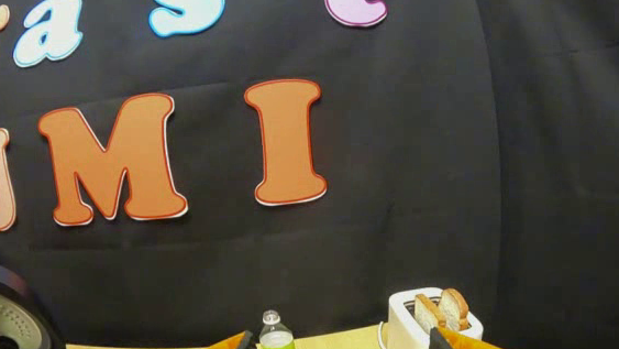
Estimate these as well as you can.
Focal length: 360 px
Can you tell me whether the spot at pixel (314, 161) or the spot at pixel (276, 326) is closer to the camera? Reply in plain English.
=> Comparing the spot at pixel (314, 161) and the spot at pixel (276, 326), the smaller distance from the camera belongs to the spot at pixel (276, 326).
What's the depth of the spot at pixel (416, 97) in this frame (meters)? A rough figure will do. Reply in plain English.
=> The spot at pixel (416, 97) appears at a camera distance of 0.82 metres.
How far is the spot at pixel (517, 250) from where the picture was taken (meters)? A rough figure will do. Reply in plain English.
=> Along the camera's viewing axis, the spot at pixel (517, 250) is 0.80 metres out.
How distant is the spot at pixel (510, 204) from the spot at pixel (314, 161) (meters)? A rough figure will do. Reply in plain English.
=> The spot at pixel (314, 161) and the spot at pixel (510, 204) sit about 0.53 metres from each other.
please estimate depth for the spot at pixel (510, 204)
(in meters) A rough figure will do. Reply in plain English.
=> The depth at the spot at pixel (510, 204) is 0.83 metres.
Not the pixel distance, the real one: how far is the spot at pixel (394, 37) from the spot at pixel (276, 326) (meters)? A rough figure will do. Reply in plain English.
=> Between the spot at pixel (394, 37) and the spot at pixel (276, 326), the distance is 0.78 metres.
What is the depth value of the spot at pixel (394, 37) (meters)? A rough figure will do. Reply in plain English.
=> In camera coordinates, the spot at pixel (394, 37) has a depth of 0.80 metres.
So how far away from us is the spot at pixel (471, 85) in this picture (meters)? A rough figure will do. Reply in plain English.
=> The image puts the spot at pixel (471, 85) at a depth of 0.84 metres.
